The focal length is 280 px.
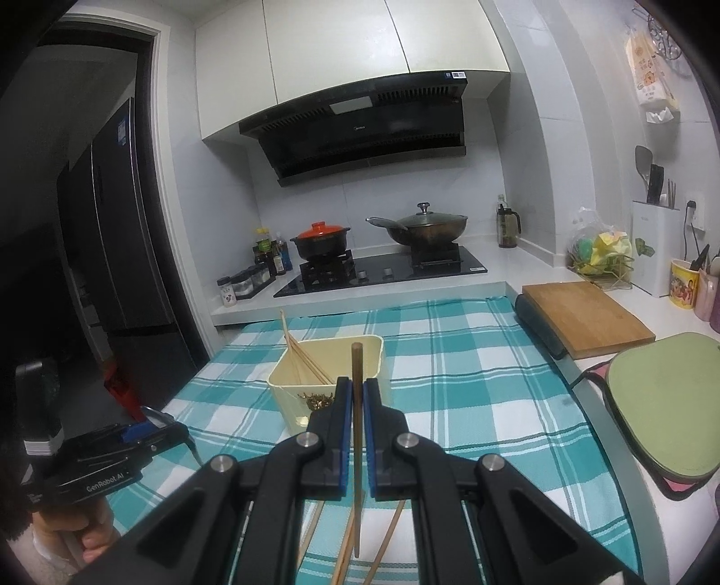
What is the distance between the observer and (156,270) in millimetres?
867

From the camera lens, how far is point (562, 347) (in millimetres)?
375

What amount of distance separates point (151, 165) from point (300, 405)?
96.9 centimetres

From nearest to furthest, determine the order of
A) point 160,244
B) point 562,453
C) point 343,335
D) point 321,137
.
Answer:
point 562,453 < point 343,335 < point 160,244 < point 321,137

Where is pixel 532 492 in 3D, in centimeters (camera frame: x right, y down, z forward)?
(4.6, 4.7, 4.9)

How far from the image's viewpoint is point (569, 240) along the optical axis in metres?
0.683

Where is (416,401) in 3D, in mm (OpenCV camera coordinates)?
(104, 154, 447)

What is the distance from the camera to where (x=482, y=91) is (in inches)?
32.47

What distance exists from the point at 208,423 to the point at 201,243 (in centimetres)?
73.4

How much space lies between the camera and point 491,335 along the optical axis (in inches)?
22.78

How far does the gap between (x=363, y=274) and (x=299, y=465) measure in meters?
0.891

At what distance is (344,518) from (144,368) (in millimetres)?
1425

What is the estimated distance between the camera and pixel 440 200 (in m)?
1.187

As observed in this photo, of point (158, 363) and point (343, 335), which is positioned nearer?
point (343, 335)

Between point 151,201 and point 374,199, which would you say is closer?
point 151,201

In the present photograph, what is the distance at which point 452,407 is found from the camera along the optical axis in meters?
0.410

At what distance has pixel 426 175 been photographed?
115.0 centimetres
